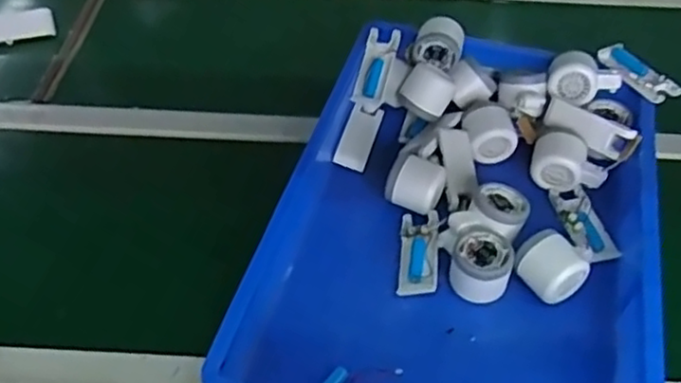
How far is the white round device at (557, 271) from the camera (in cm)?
67.2
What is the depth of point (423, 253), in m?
0.696
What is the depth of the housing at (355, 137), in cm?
81.7
